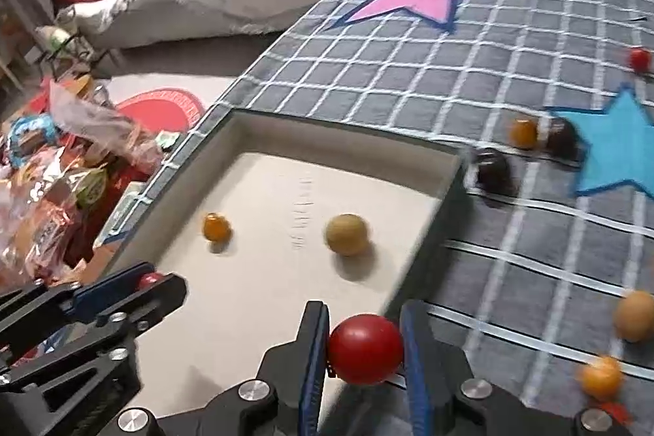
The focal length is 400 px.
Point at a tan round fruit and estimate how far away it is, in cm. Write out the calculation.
Location: (347, 231)
Opposite edges: (324, 235), (368, 235)
Size in pixels = 368 − 324 = 44 px
Physical size ≈ 2.6 cm
Depth = focal length × physical size / size in pixels = 400 × 2.6 / 44 = 23.6 cm
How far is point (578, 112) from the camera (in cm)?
26.9
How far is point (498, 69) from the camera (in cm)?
31.8
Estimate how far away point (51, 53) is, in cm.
177.0
